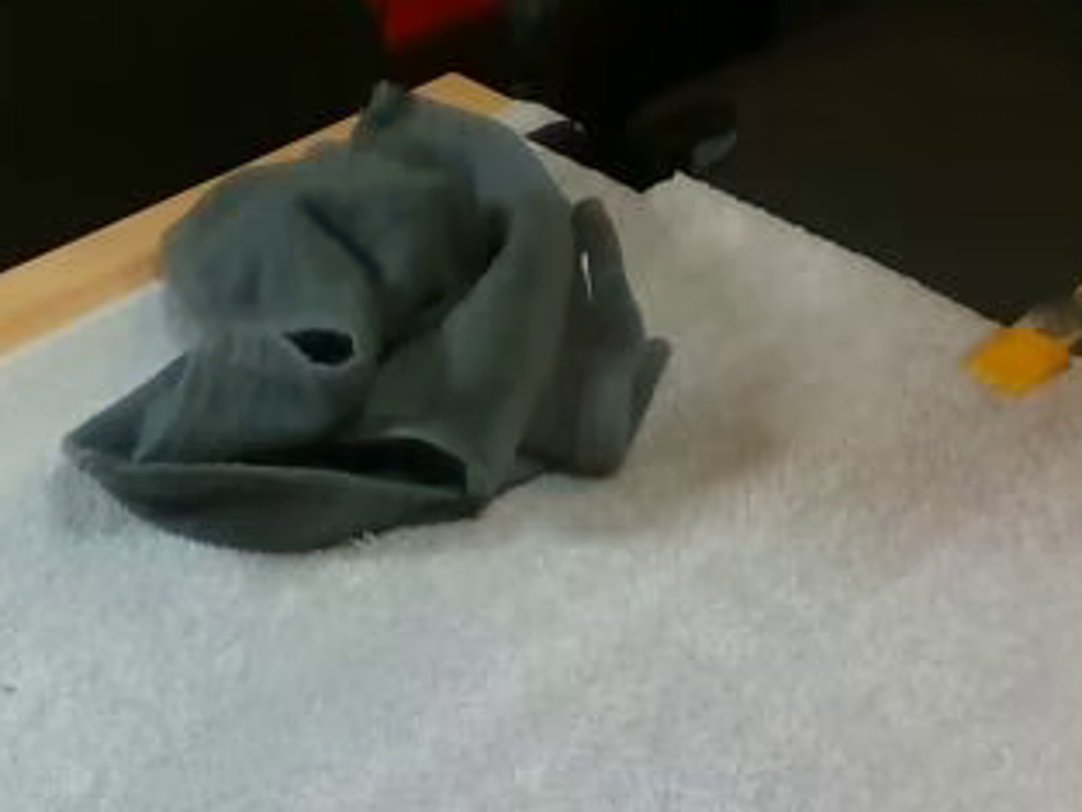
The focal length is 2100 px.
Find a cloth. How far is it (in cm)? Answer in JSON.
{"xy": [416, 333], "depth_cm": 68.7}
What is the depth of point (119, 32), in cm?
104.4
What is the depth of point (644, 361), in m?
0.673
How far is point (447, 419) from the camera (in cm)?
63.4
